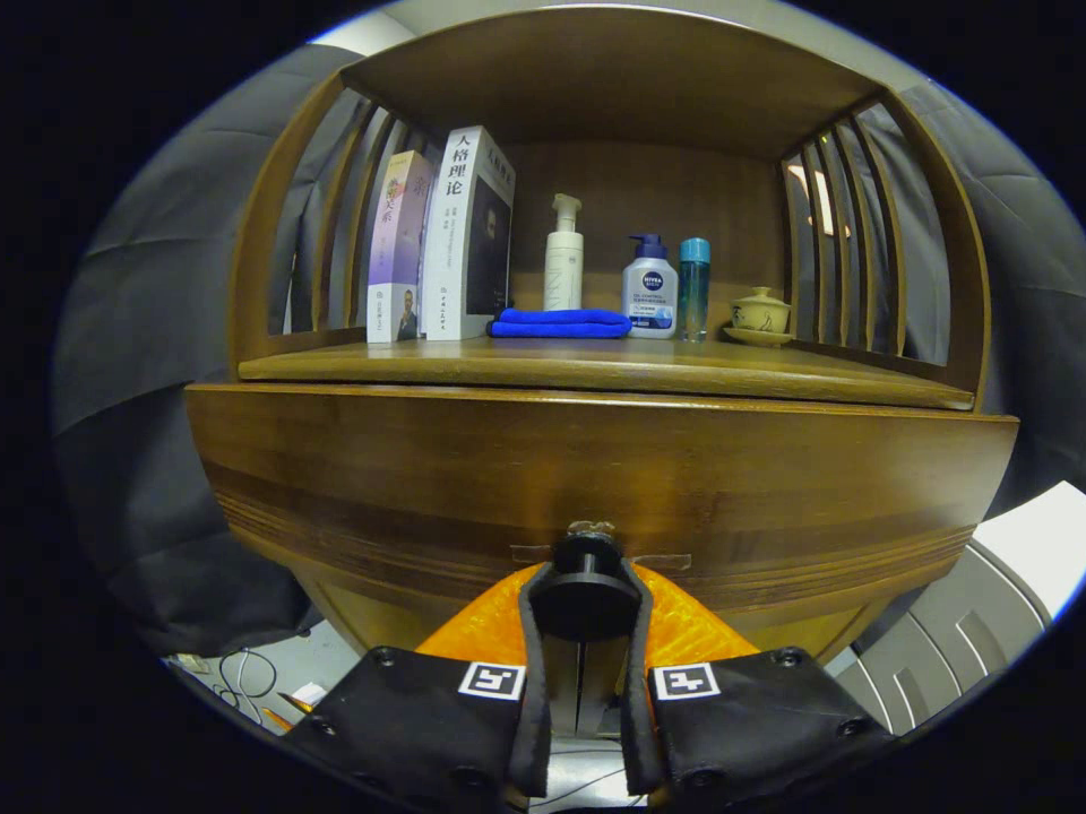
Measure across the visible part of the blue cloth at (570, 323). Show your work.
Actual size ≈ 13.1 cm
Edge pixels: (490, 323), (630, 323)
Size in pixels = 630 − 490 = 140 px
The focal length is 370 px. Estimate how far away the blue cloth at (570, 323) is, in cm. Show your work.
Depth = focal length × actual size / size in pixels = 370 × 13.1 / 140 = 34.6 cm
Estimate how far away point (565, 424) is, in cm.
13.2
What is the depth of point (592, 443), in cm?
13.4
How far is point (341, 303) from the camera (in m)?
0.29
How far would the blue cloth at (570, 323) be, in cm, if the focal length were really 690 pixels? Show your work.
Depth = focal length × actual size / size in pixels = 690 × 13.1 / 140 = 64.6 cm
